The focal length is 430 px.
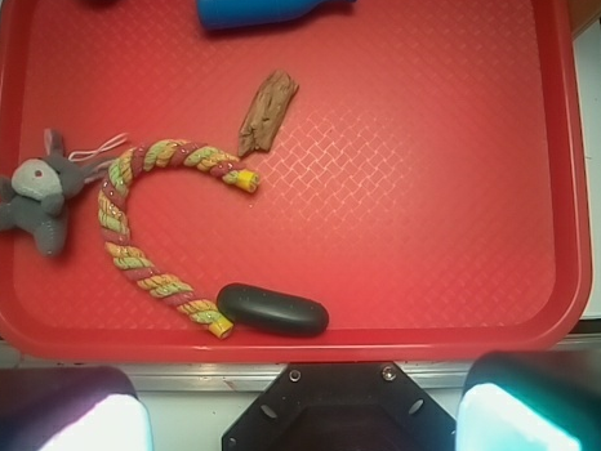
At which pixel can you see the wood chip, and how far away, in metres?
[267, 111], 0.291 metres

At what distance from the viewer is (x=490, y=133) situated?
301 mm

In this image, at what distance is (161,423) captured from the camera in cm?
27.5

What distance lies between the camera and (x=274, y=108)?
29.1cm

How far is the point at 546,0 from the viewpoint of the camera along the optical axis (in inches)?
11.89

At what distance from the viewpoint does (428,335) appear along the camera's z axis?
27.5 centimetres

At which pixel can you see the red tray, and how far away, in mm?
(453, 178), 297 mm

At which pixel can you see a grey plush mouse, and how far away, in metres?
[34, 197], 0.264 metres

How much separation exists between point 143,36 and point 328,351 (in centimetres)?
25.9

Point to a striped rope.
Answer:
[111,210]

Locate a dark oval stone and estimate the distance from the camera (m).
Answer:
(271, 308), 0.260 m

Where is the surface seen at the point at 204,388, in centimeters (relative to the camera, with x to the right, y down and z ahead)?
(-6.4, 10.9, 27.9)

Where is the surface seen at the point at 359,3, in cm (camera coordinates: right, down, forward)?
(4.3, -16.4, 31.2)

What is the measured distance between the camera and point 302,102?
0.992 ft

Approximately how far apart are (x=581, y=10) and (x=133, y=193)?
0.34m

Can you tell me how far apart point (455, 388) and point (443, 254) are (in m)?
0.09

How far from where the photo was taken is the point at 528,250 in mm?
291

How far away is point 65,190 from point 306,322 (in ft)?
0.59

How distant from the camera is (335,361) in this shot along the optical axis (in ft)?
0.88
